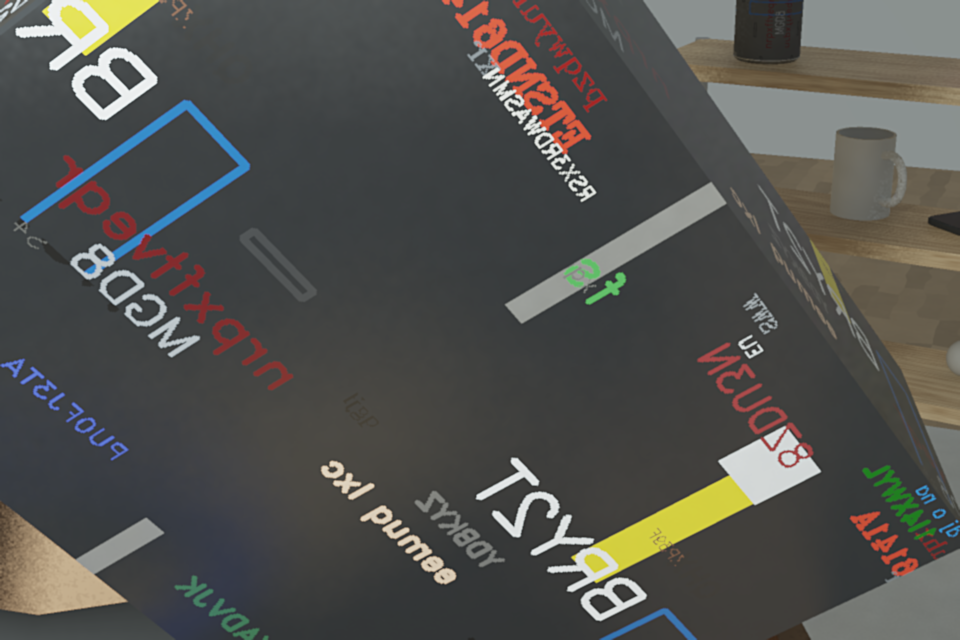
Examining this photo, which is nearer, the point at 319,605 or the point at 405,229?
the point at 405,229

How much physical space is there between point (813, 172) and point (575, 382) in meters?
4.544

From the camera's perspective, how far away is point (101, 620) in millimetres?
374

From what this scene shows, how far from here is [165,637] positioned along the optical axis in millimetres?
367

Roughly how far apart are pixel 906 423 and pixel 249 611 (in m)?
0.143

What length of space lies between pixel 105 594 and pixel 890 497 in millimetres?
294

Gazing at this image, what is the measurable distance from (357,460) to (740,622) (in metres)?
0.093

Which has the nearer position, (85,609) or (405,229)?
(405,229)

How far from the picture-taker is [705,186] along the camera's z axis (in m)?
0.249

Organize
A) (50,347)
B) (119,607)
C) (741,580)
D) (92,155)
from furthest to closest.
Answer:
(119,607)
(741,580)
(50,347)
(92,155)

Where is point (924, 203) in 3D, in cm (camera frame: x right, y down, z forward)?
(131.2, -34.4, 432.2)

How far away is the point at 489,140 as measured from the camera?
242 millimetres

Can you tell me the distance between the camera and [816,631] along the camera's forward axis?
56.2cm

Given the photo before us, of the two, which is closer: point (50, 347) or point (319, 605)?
point (50, 347)

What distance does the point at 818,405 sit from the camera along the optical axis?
278mm

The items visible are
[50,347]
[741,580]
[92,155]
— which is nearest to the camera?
[92,155]

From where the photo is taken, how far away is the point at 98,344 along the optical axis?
0.870ft

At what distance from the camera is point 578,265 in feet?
0.845

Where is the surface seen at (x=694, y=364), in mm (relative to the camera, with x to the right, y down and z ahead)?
(40, 8, 271)

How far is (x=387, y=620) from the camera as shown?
31.0 centimetres

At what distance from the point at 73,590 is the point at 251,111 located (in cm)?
29.8

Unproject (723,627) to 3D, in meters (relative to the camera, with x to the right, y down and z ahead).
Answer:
(0.052, 0.066, 0.313)

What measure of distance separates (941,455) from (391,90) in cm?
53.5
